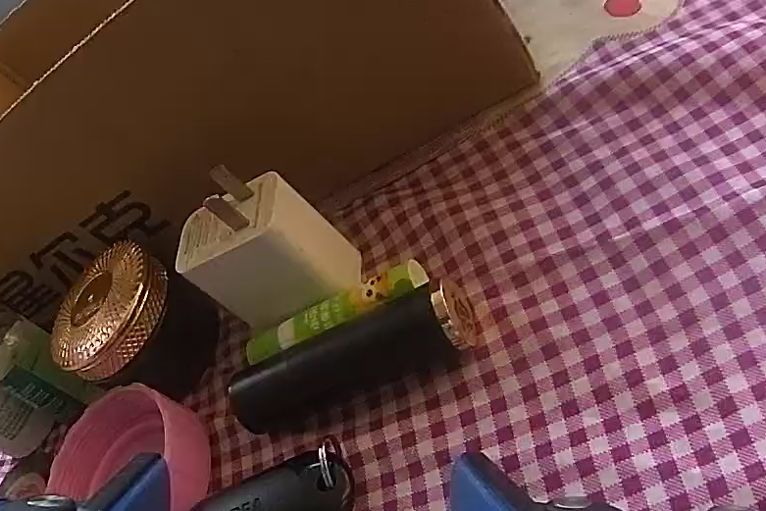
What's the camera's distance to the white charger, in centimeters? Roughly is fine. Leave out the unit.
22

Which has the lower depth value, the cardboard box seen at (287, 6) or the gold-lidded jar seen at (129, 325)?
cardboard box

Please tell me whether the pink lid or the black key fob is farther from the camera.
pink lid

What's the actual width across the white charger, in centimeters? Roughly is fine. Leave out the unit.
5

